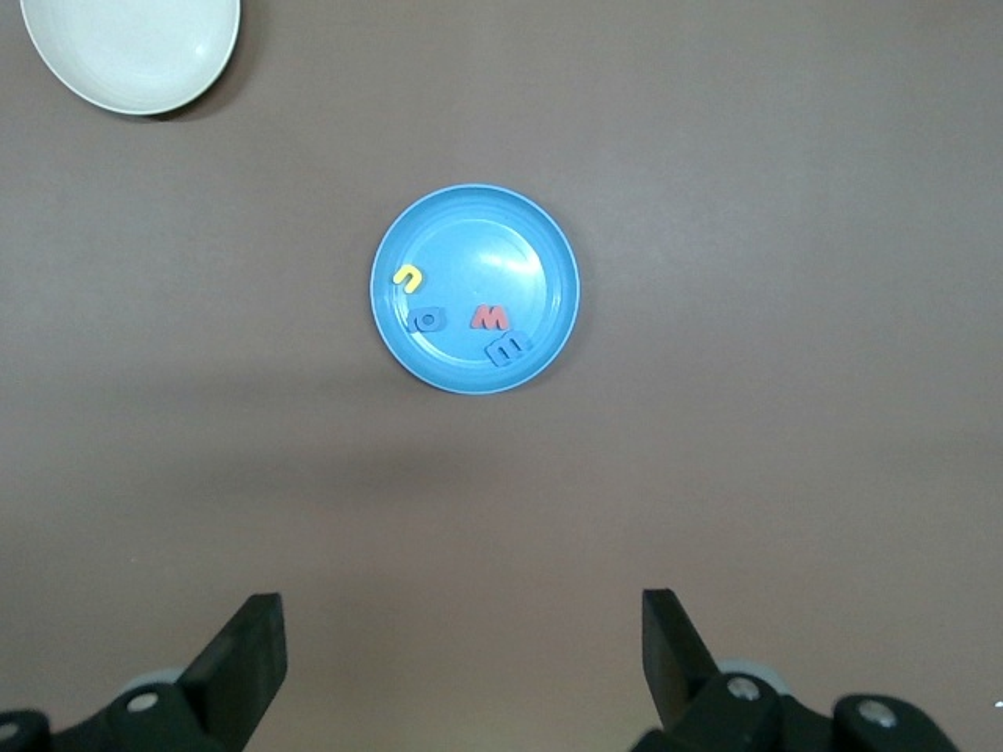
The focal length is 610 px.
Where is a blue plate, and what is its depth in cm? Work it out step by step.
Pixel: (475, 270)
Edges: (370, 289), (579, 289)
Size in the image = 579 - 370 = 209 px
Actual size ≈ 19.8 cm
Depth = focal length · actual size / size in the image = 610 · 19.8 / 209 = 57.8 cm
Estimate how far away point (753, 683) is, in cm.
10.3
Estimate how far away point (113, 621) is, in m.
0.66
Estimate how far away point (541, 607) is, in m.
0.64
